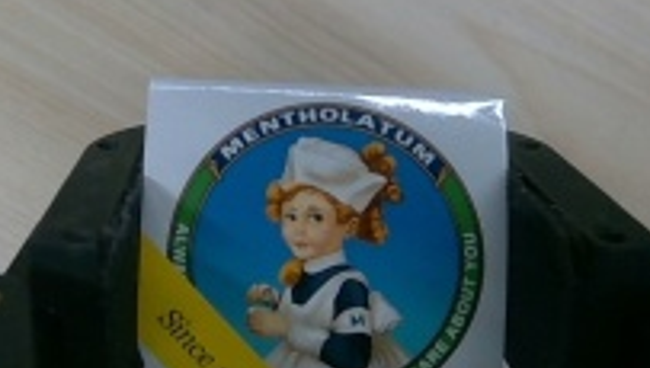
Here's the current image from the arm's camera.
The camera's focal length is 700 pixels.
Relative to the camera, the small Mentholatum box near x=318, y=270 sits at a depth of 0.086 meters.
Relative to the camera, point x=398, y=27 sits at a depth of 0.188 meters.
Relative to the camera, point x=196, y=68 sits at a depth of 0.180 meters.
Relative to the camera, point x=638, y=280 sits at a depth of 0.075 meters.
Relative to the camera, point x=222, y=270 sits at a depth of 0.085 meters.
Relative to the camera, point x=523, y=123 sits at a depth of 0.194 meters.
